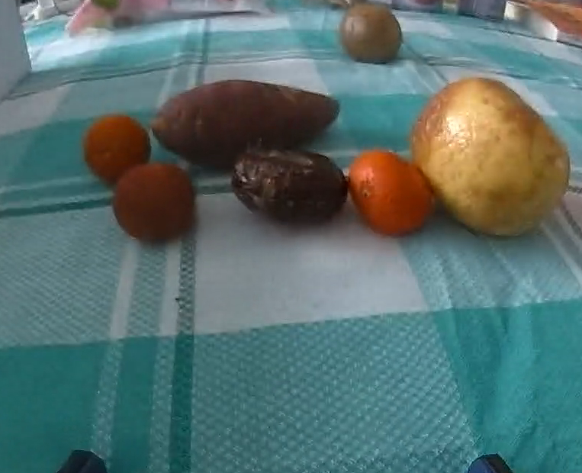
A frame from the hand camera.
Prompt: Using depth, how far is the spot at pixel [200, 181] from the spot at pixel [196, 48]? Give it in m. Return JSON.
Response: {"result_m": 0.215}

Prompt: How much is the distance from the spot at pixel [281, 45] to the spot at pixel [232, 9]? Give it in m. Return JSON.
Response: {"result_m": 0.122}

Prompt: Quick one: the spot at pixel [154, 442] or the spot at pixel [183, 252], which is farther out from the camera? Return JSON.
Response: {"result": "spot at pixel [183, 252]"}

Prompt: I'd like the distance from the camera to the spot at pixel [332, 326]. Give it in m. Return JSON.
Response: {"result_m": 0.145}

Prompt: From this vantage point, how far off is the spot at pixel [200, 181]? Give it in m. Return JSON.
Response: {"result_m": 0.210}

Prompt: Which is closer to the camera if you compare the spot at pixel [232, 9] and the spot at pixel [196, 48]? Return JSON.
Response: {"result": "spot at pixel [196, 48]"}

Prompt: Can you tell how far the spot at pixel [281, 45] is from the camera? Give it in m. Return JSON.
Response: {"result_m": 0.376}

